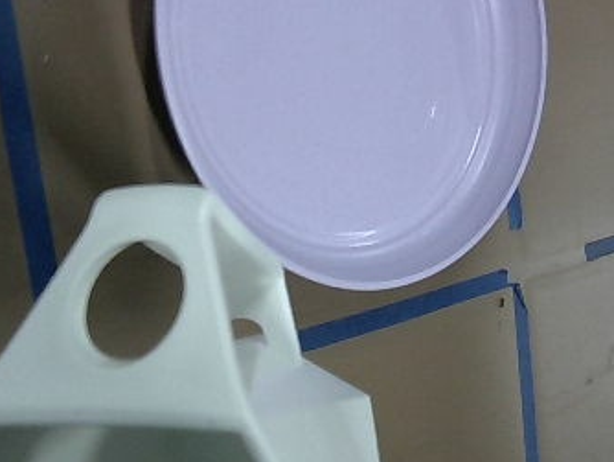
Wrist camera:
Of point column 570, row 232 and point column 100, row 83, the one with the larger depth is point column 570, row 232.
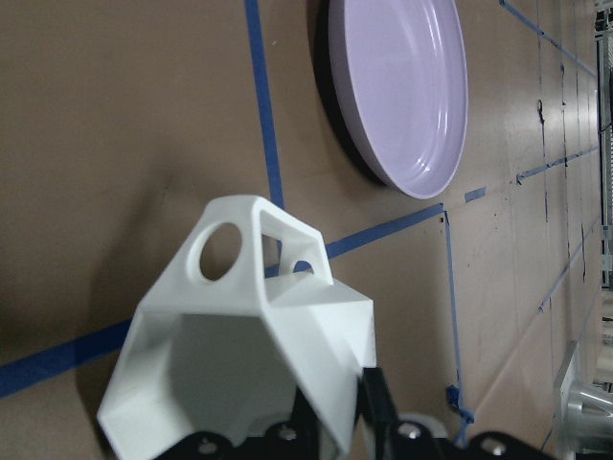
Of point column 336, row 292 and point column 114, row 390, the one with the larger depth is point column 336, row 292.
